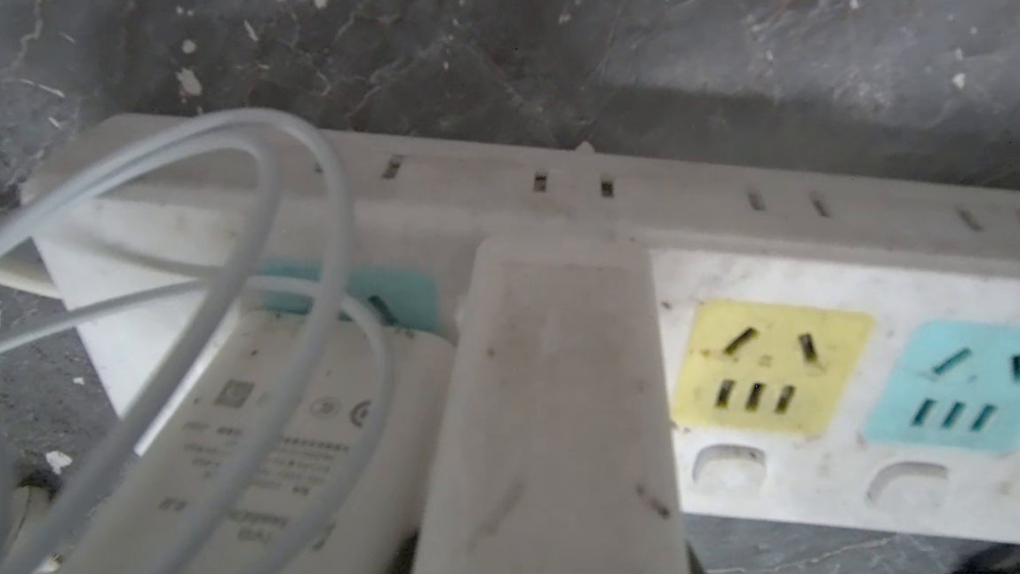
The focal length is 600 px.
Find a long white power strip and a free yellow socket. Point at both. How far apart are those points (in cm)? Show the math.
Long white power strip: pixel (983, 363), depth ≈ 11.4 cm
Free yellow socket: pixel (769, 360), depth ≈ 11.6 cm
Difference across the image ≈ 4.1 cm
Depth difference = 11.6 - 11.4 = 0.2 cm
Distance = √(difference across the image² + depth difference²) = √(4.1² + 0.2²) = 4.1 cm
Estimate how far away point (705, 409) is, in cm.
12.3
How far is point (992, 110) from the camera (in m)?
0.121
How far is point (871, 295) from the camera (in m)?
0.107
